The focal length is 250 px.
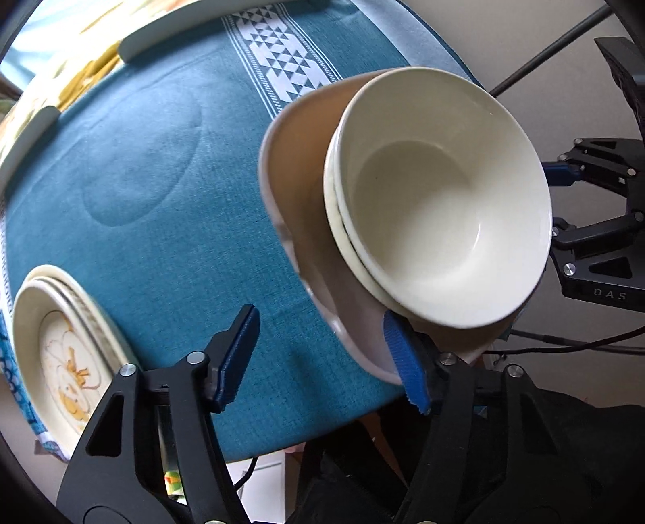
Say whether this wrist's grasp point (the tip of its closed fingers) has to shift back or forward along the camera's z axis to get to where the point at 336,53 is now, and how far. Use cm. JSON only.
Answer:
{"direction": "forward", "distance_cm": 2.5}

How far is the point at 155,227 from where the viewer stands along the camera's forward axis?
0.13 metres

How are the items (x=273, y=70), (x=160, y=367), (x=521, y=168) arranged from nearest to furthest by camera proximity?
(x=521, y=168) → (x=160, y=367) → (x=273, y=70)

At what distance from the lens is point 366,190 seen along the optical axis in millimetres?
117

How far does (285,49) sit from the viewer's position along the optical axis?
15.1 centimetres

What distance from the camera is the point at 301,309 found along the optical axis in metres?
0.14

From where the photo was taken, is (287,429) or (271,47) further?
(271,47)

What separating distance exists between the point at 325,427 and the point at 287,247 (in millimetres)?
127

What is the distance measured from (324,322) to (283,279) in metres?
0.03

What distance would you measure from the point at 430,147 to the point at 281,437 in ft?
0.66

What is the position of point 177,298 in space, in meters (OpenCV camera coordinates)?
(-0.089, 0.031, 0.129)

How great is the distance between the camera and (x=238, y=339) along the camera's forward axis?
88 millimetres

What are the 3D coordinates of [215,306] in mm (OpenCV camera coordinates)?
(-64, 35, 132)

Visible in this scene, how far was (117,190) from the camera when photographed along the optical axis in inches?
5.00

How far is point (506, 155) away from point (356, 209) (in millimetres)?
88

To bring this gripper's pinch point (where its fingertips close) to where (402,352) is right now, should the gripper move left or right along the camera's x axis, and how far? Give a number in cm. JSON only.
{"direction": "right", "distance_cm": 3.1}

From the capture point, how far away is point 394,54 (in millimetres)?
160

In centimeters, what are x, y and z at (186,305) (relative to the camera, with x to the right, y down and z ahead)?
(-8.3, 3.5, 12.9)

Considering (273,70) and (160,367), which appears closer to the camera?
(160,367)

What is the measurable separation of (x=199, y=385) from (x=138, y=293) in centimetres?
10.3

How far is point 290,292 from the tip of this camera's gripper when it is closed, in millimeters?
23

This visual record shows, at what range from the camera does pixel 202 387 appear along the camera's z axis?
63 mm

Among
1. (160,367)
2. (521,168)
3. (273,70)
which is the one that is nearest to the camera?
(521,168)

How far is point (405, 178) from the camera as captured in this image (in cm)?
11.9

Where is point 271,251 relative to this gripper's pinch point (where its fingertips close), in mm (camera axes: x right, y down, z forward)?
(-30, -33, 9)

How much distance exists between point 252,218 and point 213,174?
1.57 inches
